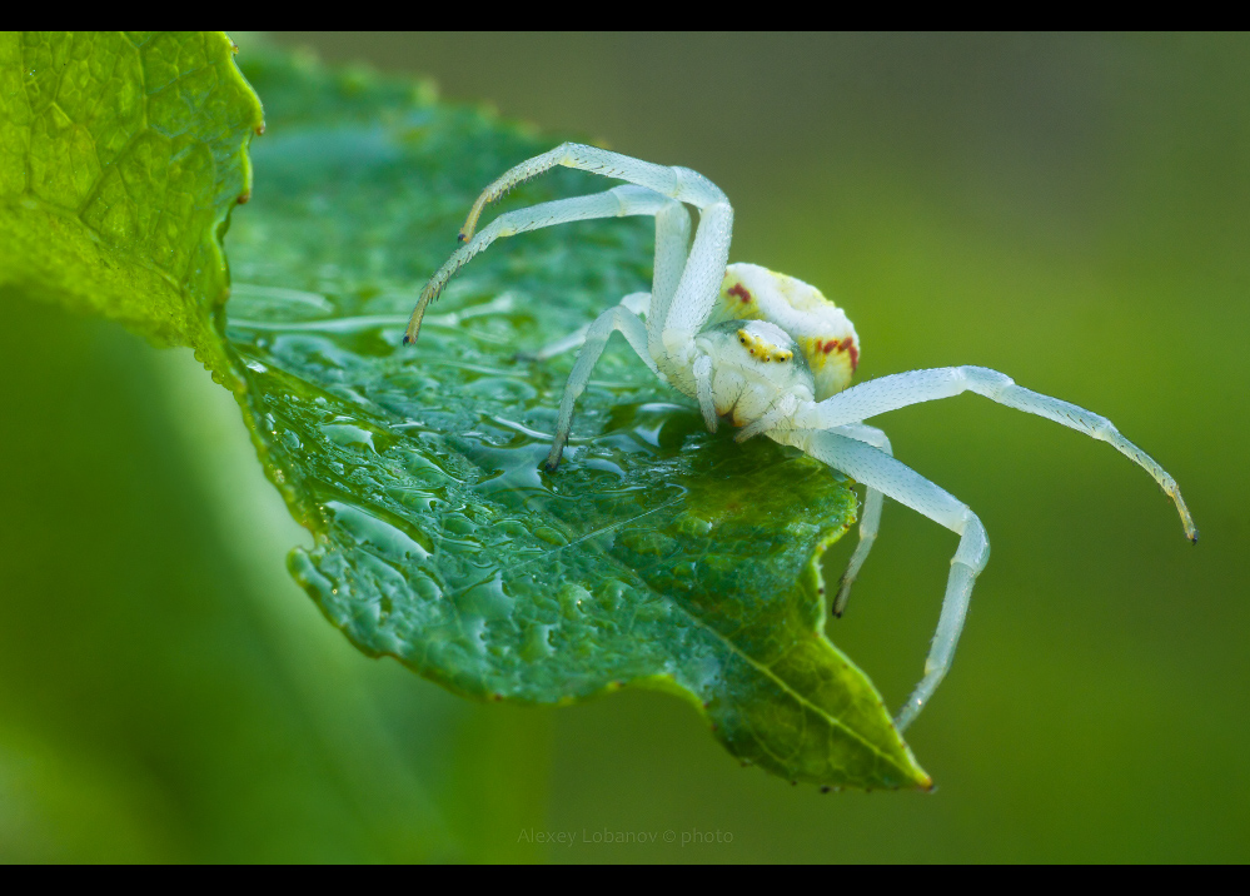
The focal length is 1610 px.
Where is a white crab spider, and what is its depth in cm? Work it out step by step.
Location: (767, 362)
Opposite edges: (498, 180), (1193, 537)
Span in pixels = √((1193 - 498)² + (537 - 180)²) = 781 px
Real span ≈ 2.1 cm
Distance from the camera = focal length × real span / span in pixels = 1610 × 2.1 / 781 = 4.3 cm
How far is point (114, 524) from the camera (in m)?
0.04
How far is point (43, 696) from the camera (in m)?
0.04
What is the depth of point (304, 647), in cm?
3.8
